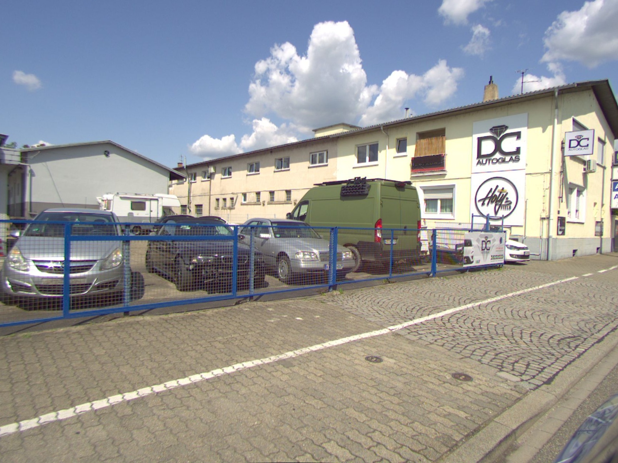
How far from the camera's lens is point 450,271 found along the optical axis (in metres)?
11.6

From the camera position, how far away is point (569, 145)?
55.8ft

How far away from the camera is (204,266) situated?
703cm

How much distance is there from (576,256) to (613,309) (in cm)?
1378

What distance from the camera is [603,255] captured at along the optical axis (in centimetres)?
1998

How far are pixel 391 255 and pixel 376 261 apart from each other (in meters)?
1.43

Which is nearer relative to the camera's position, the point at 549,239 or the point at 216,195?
the point at 549,239

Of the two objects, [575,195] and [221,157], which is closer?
[575,195]

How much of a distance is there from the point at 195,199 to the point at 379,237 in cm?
3553

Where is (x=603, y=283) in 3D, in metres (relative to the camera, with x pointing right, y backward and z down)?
(7.91, -10.69, 1.34)

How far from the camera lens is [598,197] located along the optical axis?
21.6 m

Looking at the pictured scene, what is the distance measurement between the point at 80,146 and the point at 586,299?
3283cm

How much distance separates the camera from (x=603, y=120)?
21755 millimetres

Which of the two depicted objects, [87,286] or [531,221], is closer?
[87,286]

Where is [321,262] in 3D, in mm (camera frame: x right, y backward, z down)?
(260, -8298, 646)

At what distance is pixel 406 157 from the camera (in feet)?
74.4

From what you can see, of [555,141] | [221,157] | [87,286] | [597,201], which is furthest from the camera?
[221,157]

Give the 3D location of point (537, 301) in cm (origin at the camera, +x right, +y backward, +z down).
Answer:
(441, -761, 130)

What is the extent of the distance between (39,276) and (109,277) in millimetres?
860

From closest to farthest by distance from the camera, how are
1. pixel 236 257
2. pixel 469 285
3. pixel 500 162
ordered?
1. pixel 236 257
2. pixel 469 285
3. pixel 500 162

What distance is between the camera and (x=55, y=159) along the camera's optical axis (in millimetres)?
28306

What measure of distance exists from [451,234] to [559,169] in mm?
6362

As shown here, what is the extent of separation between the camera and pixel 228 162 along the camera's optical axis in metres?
37.3
